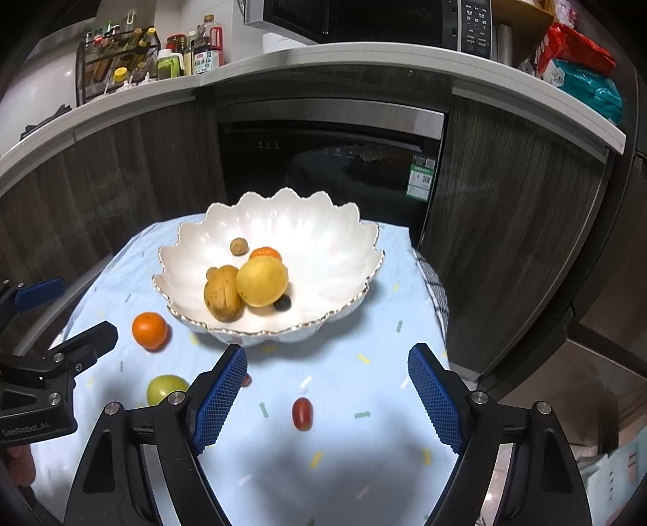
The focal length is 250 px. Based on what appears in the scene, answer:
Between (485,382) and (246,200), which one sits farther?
(485,382)

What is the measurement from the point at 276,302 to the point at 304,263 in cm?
8.8

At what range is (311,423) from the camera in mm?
189

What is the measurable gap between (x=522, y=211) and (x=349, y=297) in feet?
1.197

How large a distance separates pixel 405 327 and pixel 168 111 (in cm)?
72.4

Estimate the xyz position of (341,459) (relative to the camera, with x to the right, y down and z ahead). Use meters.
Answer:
(0.012, 0.150, 0.168)

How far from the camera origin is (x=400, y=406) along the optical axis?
0.202m

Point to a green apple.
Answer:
[166, 388]

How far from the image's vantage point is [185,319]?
197mm

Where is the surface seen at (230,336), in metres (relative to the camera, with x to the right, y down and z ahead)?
(-0.078, 0.046, 0.189)

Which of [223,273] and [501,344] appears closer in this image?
[223,273]

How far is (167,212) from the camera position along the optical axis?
588 mm

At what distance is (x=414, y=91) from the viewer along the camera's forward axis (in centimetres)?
31.6

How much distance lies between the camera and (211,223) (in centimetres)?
35.3

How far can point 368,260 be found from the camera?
11.26 inches

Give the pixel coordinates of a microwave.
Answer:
(364, 15)

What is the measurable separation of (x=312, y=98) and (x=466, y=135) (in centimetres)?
30.2

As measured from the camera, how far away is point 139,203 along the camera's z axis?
49.4 cm

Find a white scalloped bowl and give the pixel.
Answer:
[323, 227]

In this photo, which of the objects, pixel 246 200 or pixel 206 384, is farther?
pixel 246 200
